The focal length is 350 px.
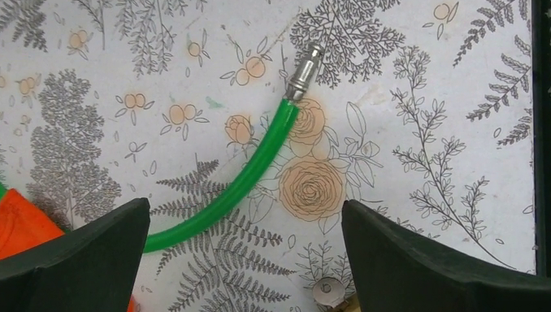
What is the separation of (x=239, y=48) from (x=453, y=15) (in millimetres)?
115

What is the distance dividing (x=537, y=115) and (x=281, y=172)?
134 millimetres

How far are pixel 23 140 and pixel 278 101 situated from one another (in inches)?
8.18

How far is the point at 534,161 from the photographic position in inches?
7.25

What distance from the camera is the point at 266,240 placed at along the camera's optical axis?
8.81 inches

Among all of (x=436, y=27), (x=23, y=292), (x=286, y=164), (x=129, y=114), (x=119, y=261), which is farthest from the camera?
(x=129, y=114)

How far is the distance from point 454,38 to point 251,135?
121 mm

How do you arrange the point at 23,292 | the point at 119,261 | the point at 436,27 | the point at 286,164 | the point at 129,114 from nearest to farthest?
the point at 23,292 < the point at 119,261 < the point at 436,27 < the point at 286,164 < the point at 129,114

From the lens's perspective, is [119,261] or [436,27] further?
[436,27]

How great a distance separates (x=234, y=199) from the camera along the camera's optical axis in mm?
218

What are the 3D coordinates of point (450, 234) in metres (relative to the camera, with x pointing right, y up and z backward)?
(0.096, -0.043, -0.198)

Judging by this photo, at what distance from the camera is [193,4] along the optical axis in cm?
21.4

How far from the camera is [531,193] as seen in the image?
186 mm

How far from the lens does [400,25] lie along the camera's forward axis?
18.9 cm

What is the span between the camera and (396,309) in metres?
0.098

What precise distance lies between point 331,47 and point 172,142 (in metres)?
0.117

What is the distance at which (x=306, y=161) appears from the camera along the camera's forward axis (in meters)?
0.211

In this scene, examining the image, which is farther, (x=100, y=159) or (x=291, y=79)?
(x=100, y=159)

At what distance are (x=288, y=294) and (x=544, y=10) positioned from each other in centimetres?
20.5

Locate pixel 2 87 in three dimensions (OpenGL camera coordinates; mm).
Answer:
(-215, 54, -259)

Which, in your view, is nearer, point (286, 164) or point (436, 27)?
point (436, 27)

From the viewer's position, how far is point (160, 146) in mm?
233

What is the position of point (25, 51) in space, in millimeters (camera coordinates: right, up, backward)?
(-188, 79, -249)
